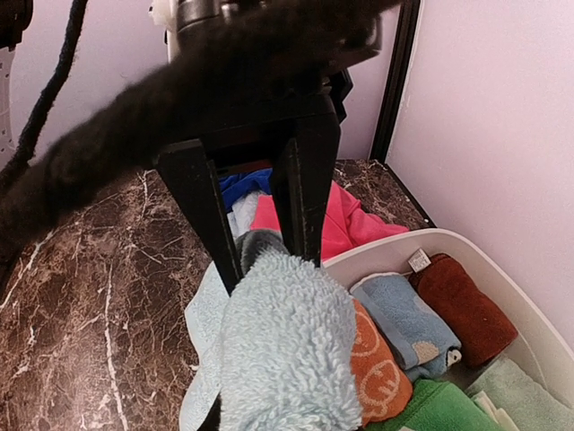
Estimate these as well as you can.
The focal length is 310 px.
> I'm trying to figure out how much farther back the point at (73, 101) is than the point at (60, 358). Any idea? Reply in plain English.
Depth-wise, the point at (73, 101) exceeds the point at (60, 358) by 23.6 centimeters.
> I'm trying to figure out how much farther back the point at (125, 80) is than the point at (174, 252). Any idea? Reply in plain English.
Depth-wise, the point at (125, 80) exceeds the point at (174, 252) by 9.0 centimeters.
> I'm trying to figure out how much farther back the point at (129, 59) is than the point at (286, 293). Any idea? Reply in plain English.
Depth-wise, the point at (129, 59) exceeds the point at (286, 293) by 38.6 centimeters.
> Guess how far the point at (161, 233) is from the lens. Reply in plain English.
From the lens, the point at (161, 233) is about 44.8 centimeters away.
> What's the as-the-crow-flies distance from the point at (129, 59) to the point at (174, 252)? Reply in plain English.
As the crow flies, the point at (129, 59) to the point at (174, 252) is 38.0 centimeters.
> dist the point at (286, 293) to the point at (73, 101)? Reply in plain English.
The actual distance between the point at (286, 293) and the point at (73, 101) is close to 64.3 centimeters.
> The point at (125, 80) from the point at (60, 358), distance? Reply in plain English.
From the point at (125, 80) to the point at (60, 358) it is 49.5 centimeters.
